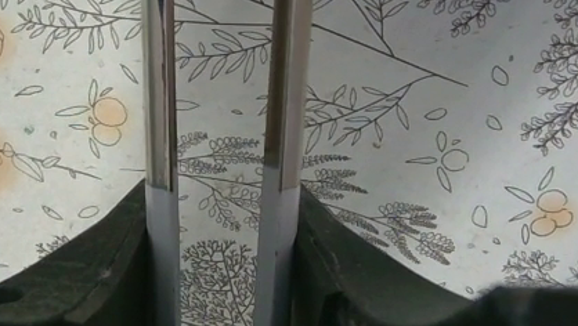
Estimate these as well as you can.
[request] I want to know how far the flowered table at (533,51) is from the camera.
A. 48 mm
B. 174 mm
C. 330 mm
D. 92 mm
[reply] B.
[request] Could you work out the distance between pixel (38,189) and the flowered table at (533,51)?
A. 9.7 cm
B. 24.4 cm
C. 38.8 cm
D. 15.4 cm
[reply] D.
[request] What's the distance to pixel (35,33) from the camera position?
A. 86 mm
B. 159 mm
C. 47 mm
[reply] B.
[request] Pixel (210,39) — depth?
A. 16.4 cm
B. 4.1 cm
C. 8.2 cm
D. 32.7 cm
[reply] A.
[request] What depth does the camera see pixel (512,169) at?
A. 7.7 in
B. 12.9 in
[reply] A.
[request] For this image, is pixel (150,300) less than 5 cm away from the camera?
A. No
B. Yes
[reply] A.
